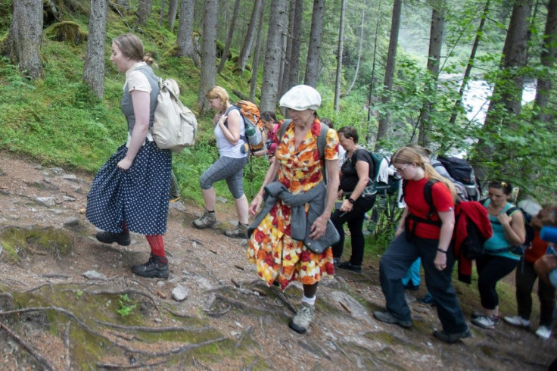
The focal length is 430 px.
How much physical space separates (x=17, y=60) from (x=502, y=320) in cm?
968

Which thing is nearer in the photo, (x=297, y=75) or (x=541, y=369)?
(x=541, y=369)

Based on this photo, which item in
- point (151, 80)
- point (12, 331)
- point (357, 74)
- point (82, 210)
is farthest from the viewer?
point (357, 74)

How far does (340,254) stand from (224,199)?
3101mm

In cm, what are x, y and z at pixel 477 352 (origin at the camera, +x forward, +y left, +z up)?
(504, -234, -197)

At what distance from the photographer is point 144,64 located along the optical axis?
3625 millimetres

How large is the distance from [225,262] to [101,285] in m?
2.01

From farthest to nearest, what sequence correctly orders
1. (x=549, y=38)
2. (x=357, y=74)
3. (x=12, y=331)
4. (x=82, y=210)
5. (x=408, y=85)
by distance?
(x=357, y=74) > (x=549, y=38) > (x=408, y=85) > (x=82, y=210) > (x=12, y=331)

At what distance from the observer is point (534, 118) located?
7523 mm

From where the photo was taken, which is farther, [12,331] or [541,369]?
[541,369]

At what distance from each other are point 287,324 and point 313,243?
0.93 m

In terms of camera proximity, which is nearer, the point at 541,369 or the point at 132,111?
the point at 132,111

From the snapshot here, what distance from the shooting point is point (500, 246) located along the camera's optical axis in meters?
5.40

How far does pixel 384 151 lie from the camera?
7125mm

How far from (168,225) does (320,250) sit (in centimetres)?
290

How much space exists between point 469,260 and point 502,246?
66cm

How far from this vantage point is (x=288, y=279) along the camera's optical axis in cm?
396

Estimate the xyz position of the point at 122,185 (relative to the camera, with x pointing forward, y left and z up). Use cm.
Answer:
(377, 137, 0)

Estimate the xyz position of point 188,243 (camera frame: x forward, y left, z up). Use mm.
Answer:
(5480, 1158, -741)

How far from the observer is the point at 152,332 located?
3.18 m

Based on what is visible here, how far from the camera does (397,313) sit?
16.9 ft

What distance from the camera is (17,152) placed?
6586 millimetres

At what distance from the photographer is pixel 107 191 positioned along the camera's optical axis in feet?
12.6
